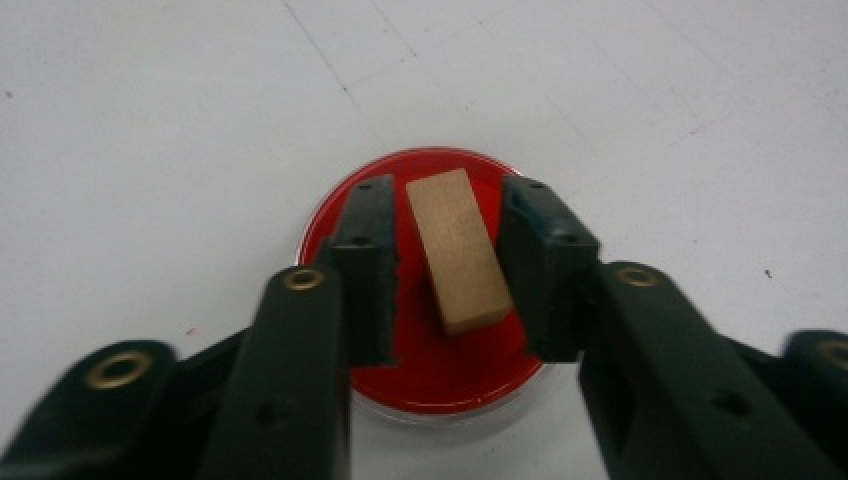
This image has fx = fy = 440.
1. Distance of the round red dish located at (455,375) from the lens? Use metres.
0.112 metres
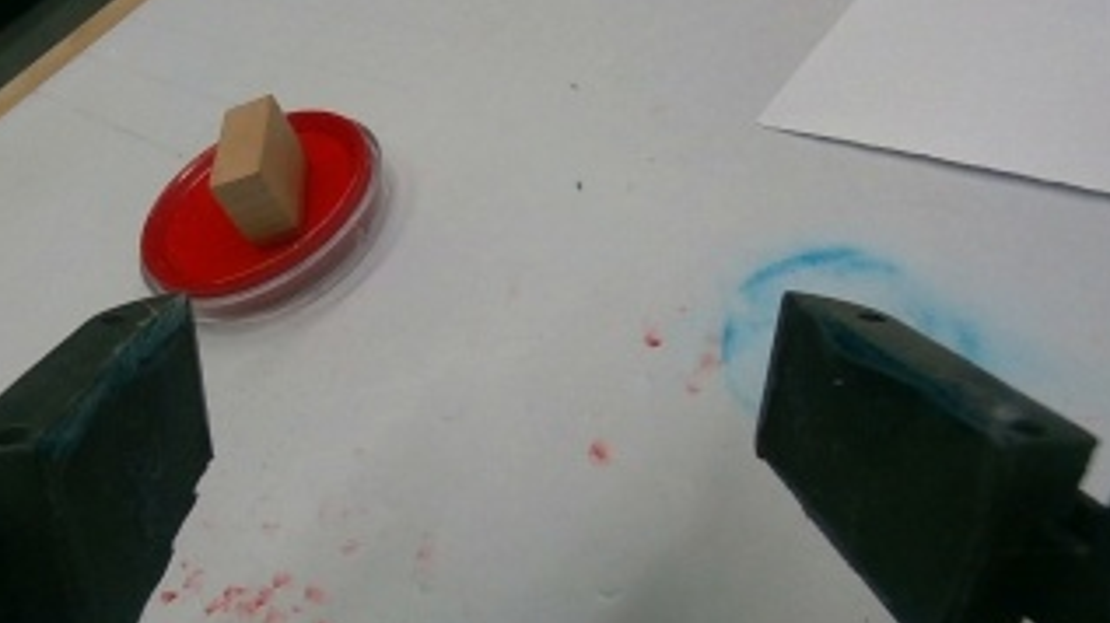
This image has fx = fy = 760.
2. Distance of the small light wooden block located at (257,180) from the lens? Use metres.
0.193 metres
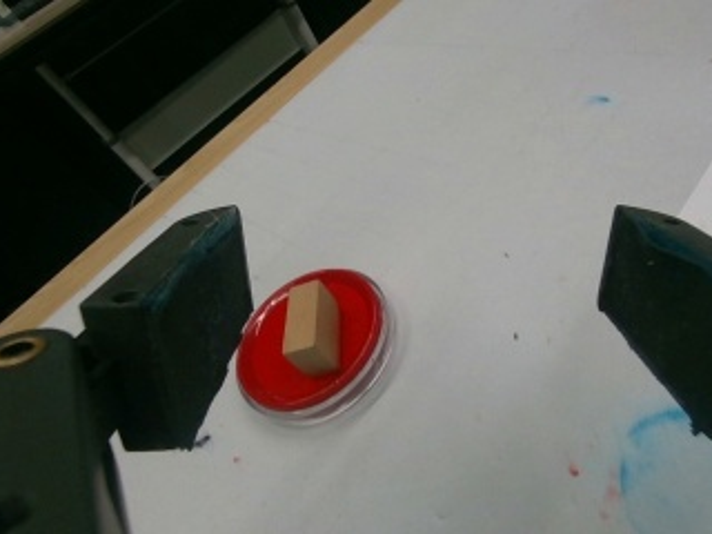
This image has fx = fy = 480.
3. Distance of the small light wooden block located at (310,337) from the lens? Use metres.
0.196 metres
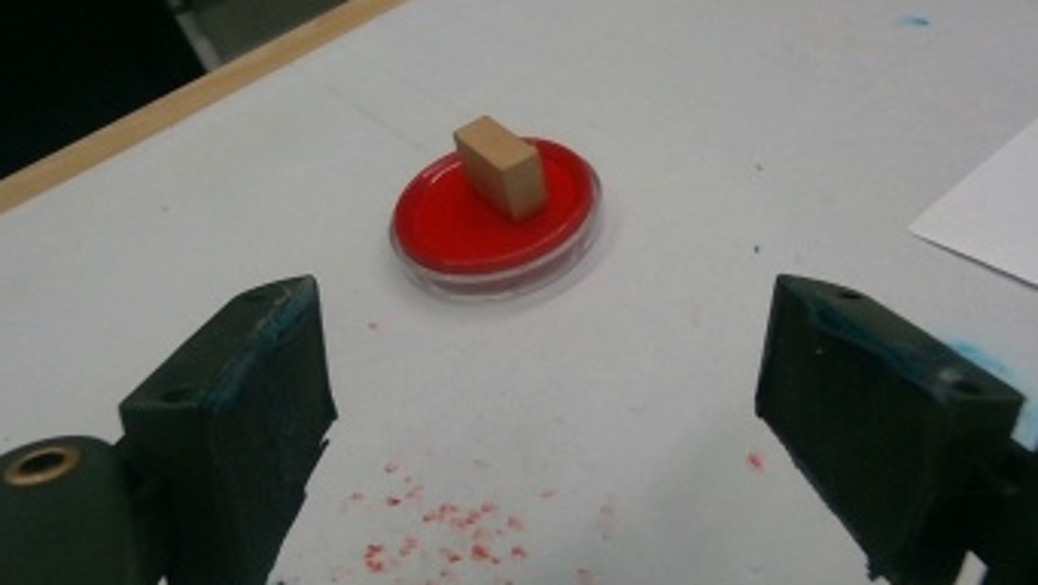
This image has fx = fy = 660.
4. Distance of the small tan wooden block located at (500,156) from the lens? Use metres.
0.223 metres
